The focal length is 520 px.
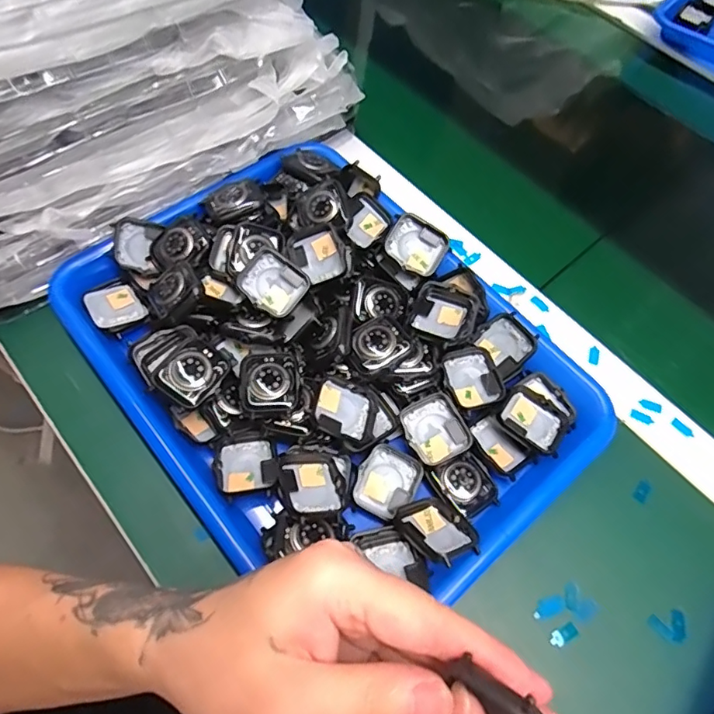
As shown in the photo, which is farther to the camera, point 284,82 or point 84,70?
point 284,82

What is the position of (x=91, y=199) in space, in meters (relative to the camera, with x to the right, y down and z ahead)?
(-0.180, -0.107, 0.353)

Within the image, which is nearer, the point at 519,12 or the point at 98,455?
the point at 98,455

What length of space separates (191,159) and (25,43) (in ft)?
0.374

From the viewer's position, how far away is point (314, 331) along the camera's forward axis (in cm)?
35.1

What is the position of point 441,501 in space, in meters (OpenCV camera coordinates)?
(0.053, 0.090, 0.322)

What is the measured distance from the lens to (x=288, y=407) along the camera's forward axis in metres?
0.321

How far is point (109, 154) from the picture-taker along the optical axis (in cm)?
34.9

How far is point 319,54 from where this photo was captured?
38.6 cm

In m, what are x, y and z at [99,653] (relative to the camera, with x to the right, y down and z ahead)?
(-0.106, 0.122, 0.214)

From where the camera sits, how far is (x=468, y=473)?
329mm

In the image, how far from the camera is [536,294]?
412 millimetres

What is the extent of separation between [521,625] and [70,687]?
0.772 ft

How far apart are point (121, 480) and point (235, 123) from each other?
261 millimetres

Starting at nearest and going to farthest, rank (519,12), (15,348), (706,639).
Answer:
(706,639) < (15,348) < (519,12)

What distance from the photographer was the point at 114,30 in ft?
1.008

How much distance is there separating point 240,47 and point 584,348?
0.325m

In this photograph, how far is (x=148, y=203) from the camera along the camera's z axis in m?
0.377

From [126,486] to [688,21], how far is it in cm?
71.7

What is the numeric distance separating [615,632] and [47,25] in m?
0.471

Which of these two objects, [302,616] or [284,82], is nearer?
[302,616]

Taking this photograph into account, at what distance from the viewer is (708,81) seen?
1.920 feet

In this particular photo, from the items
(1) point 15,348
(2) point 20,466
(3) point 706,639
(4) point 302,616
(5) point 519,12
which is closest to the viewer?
(4) point 302,616
